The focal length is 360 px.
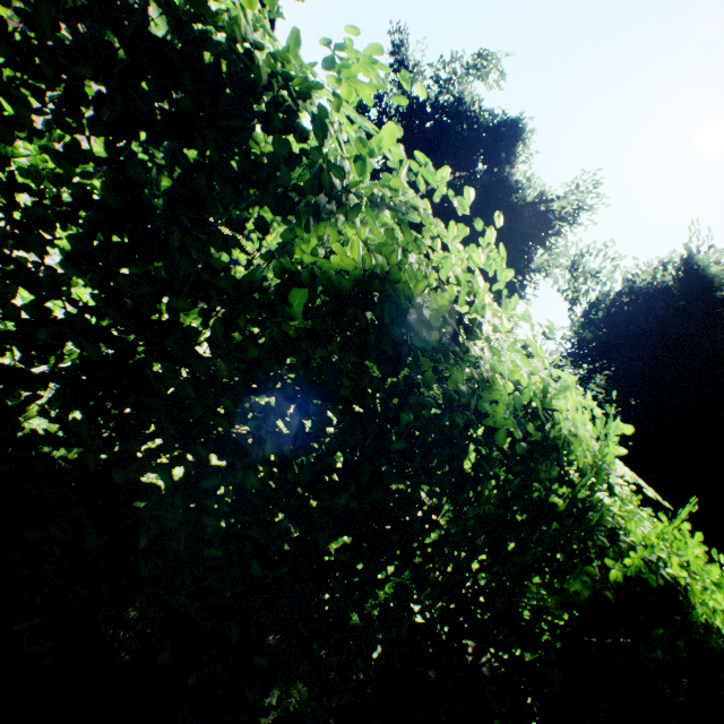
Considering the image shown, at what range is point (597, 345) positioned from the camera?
1096 inches

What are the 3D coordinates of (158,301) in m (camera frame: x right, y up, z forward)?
(-0.56, 0.17, 1.00)

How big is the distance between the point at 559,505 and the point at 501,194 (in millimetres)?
33381

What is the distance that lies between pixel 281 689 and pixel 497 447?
4.68 ft

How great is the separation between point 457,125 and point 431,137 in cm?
358

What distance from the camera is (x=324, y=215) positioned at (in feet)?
3.50

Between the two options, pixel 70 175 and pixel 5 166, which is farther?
pixel 5 166

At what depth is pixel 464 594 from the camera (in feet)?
7.98

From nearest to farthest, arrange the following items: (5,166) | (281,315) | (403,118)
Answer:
(281,315) < (5,166) < (403,118)

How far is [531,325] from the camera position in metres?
1.56

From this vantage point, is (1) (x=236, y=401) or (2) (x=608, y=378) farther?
(2) (x=608, y=378)

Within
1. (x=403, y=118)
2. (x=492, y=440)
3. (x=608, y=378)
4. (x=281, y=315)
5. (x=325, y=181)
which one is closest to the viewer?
(x=281, y=315)

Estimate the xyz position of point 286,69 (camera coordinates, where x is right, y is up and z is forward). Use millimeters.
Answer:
(-207, 806, 998)

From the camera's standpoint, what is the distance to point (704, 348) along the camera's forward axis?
17344mm

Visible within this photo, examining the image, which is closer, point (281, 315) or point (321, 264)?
point (281, 315)

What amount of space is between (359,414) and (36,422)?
203 centimetres

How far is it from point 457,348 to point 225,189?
0.89 meters

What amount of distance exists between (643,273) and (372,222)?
86.4 feet

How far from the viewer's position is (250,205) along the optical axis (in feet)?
6.03

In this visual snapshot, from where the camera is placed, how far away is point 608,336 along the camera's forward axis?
22703mm

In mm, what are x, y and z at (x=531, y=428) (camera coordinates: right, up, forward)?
(669, -262, 1432)

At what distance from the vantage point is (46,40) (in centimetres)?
77

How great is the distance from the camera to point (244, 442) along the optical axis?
139cm
